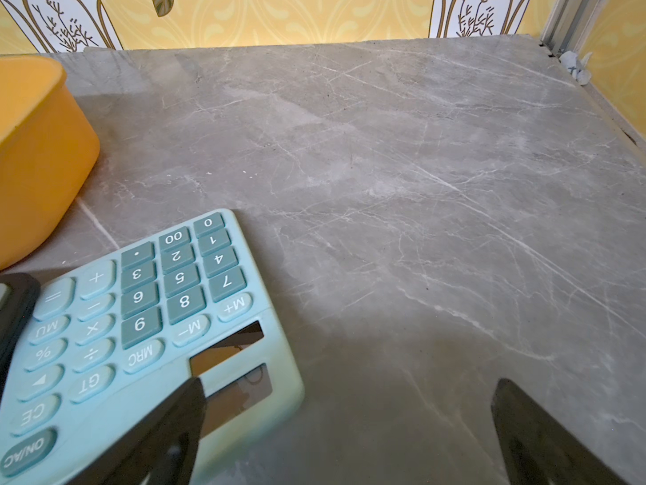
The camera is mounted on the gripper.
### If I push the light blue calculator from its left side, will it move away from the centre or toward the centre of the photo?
toward the centre

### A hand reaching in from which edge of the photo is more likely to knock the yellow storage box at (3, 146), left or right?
left

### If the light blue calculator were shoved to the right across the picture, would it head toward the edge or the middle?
the middle

